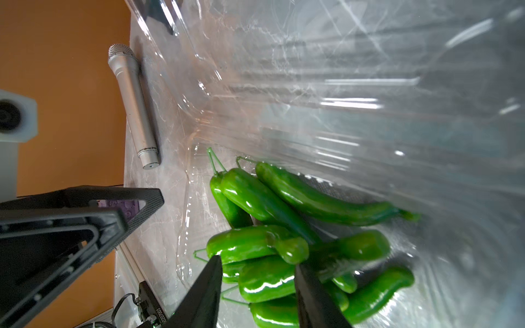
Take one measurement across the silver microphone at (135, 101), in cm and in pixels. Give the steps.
True size: about 22.9 cm
Edge pixels: (117, 43), (156, 167)
Apparent size = sqrt((156 - 117)^2 + (167 - 43)^2) = 130 px
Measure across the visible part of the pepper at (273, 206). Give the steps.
True size: about 1.9 cm
Edge pixels: (263, 221), (279, 198)
Apparent size = sqrt((279 - 263)^2 + (221 - 198)^2) = 28 px
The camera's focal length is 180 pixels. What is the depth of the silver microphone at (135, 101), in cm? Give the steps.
Depth = focal length * true size / apparent size = 180 * 22.9 / 130 = 31.7 cm
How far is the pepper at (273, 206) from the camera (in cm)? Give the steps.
Depth = focal length * true size / apparent size = 180 * 1.9 / 28 = 12.2 cm
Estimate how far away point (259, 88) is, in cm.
17.5
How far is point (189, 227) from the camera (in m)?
0.265
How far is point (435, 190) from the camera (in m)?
0.099
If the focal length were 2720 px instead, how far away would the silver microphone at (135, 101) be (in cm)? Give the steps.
Depth = focal length * true size / apparent size = 2720 * 22.9 / 130 = 479.1 cm
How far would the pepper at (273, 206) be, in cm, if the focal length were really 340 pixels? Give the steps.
Depth = focal length * true size / apparent size = 340 * 1.9 / 28 = 23.1 cm
